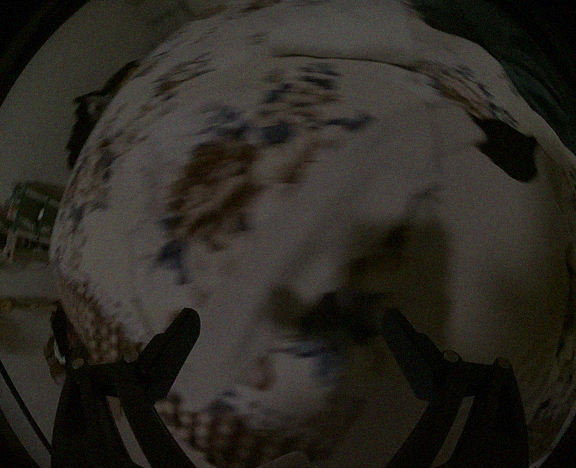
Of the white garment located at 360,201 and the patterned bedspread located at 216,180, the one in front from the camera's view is the white garment.
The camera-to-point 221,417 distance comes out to eight inches.
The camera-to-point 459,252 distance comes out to seven inches.
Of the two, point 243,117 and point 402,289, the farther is point 243,117.
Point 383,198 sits eight inches from the camera.
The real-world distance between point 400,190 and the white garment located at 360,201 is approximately two inches.
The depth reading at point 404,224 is eight inches.
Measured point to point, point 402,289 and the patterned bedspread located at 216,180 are nine inches apart.
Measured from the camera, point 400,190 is eight inches away.
